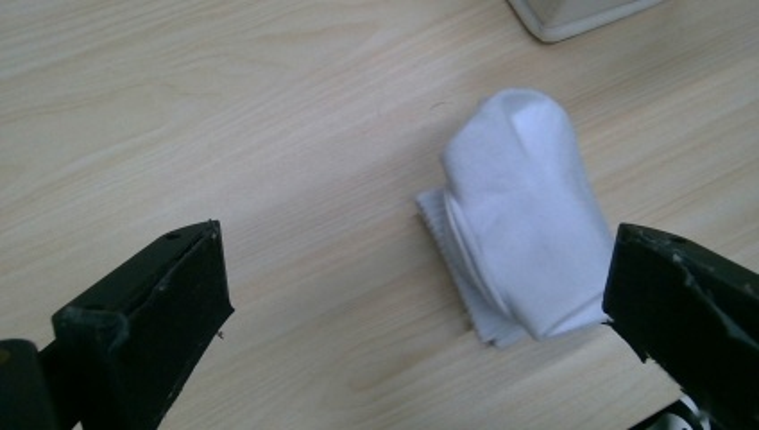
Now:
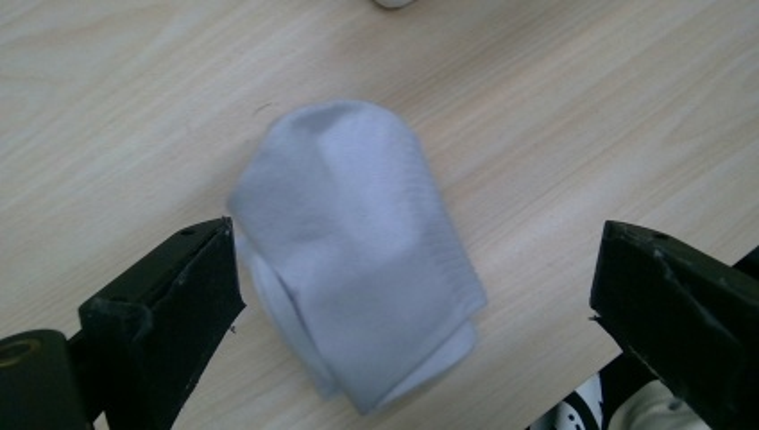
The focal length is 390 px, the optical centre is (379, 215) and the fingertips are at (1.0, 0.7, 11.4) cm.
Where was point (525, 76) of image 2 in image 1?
[654, 106]
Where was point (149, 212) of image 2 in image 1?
[340, 171]
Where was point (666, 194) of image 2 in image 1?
out of view
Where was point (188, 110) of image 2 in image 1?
[380, 98]
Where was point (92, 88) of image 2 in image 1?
[310, 74]
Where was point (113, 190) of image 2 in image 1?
[315, 151]
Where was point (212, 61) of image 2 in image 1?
[402, 66]
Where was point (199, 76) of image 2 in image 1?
[391, 75]
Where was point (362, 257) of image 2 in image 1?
[537, 213]
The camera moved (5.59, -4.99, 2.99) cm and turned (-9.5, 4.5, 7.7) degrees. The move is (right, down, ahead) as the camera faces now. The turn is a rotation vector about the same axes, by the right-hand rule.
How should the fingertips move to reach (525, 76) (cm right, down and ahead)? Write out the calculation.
In image 1: (654, 106)
Lens distortion: small
With the camera's turn undone = (654, 106) rotated by (9.5, -4.5, -7.7) degrees = (606, 4)
Parallax in x = 606 - 525 = 81 px
Pixels from centre = 606 - 379 = 227 px
Depth = (focal length × move right - pixels from centre × move ahead) / parallax = (390 × 5.59 - 227 × 2.99) / 81 = (2180.1 - 678.73) / 81 = 1501.37 / 81 = 18.5 cm
Right of the camera = (x - centre x) × depth / focal length = (525 - 379) × 18.5 / 390 = 6.9 cm
Down from the camera = (y - centre y) × depth / focal length = (76 - 215) × 18.5 / 390 = -6.6 cm
Offset = (right, down, depth) - fingertips = (6.9, -6.6, 18.5) - (1.0, 0.7, 11.4) = (5.9, -7.3, 7.1) cm
Between the fingers? no
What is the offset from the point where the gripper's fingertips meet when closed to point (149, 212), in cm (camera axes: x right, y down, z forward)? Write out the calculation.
In image 1: (340, 171)
Lens distortion: small
With the camera's turn undone = (340, 171) rotated by (9.5, -4.5, -7.7) degrees = (297, 111)
Parallax in x = 297 - 149 = 148 px
Pixels from centre = 297 - 379 = -82 px
Depth = (focal length × move right - pixels from centre × move ahead) / parallax = (390 × 5.59 - (-82) × 2.99) / 148 = (2180.1 - (-245.18)) / 148 = 2425.28 / 148 = 16.4 cm
Right of the camera = (x - centre x) × depth / focal length = (149 - 379) × 16.4 / 390 = -9.7 cm
Down from the camera = (y - centre y) × depth / focal length = (212 - 215) × 16.4 / 390 = -0.1 cm
Offset = (right, down, depth) - fingertips = (-9.7, -0.1, 16.4) - (1.0, 0.7, 11.4) = (-10.7, -0.8, 5.0) cm
Between the fingers? no
